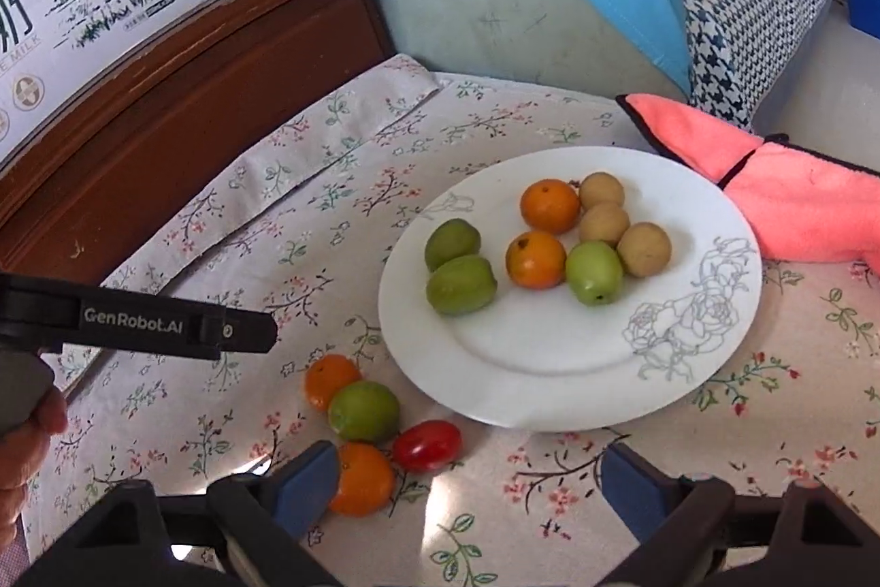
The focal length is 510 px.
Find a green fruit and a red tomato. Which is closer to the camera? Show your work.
Green fruit: pixel (463, 286), depth ≈ 25.0 cm
Red tomato: pixel (429, 445), depth ≈ 21.0 cm
Comparison: 21.0 < 25.0
Answer: red tomato
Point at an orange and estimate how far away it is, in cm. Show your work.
Pixel: (550, 203)
Edges: (521, 196), (579, 213)
Span in pixels = √((579 − 521)² + (213 − 196)²) = 60 px
Physical span ≈ 3.4 cm
Depth = focal length × physical span ÷ span in pixels = 510 × 3.4 ÷ 60 = 28.9 cm
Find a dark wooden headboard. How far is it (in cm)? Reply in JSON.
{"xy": [149, 135], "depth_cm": 33.8}
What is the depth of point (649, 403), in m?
0.20
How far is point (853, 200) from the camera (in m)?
0.20
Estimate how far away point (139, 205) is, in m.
0.35
